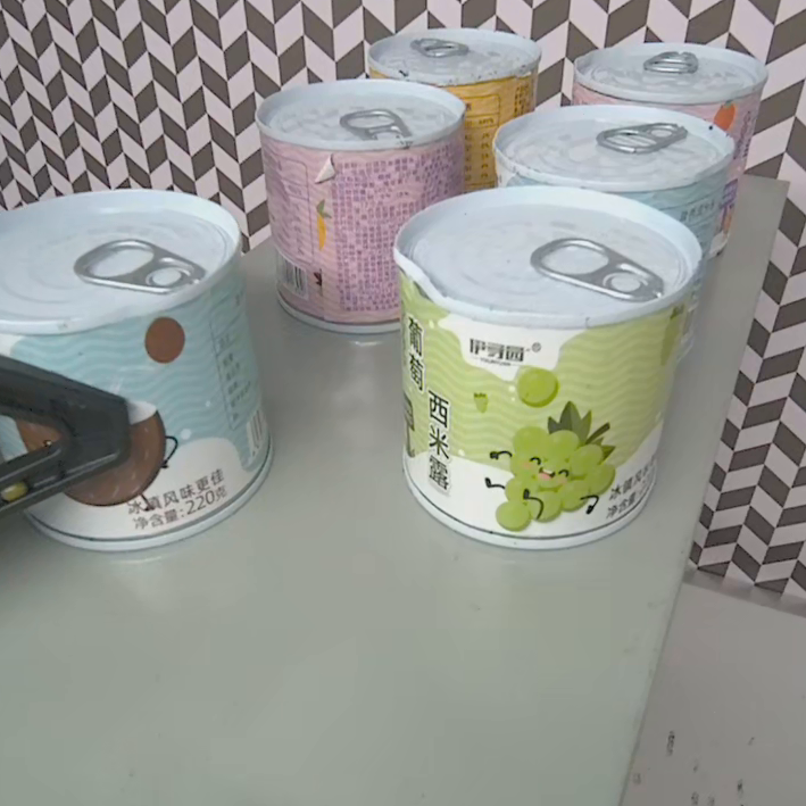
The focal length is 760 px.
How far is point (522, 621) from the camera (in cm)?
18.4
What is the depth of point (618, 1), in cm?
45.9
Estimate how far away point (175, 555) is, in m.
0.201
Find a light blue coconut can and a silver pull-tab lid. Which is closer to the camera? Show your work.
Light blue coconut can: at (649, 154), depth ≈ 23.4 cm
Silver pull-tab lid: at (581, 263), depth ≈ 18.2 cm
Compare the depths: 18.2 < 23.4
Closer to the camera: silver pull-tab lid
